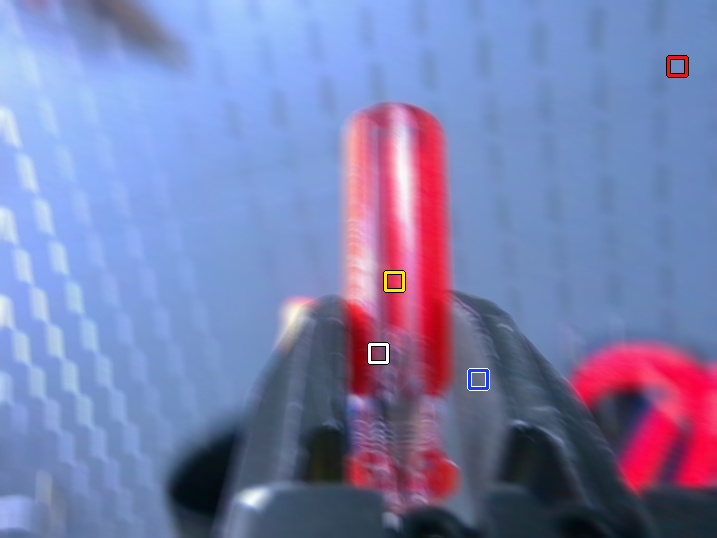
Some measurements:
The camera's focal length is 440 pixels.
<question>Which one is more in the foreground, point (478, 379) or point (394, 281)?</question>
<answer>point (478, 379)</answer>
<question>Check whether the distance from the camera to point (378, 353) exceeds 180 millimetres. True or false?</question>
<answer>false</answer>
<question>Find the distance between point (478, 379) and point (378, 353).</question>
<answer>about 25 millimetres</answer>
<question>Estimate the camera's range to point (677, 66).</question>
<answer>about 221 millimetres</answer>
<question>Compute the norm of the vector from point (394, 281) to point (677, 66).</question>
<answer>about 225 millimetres</answer>
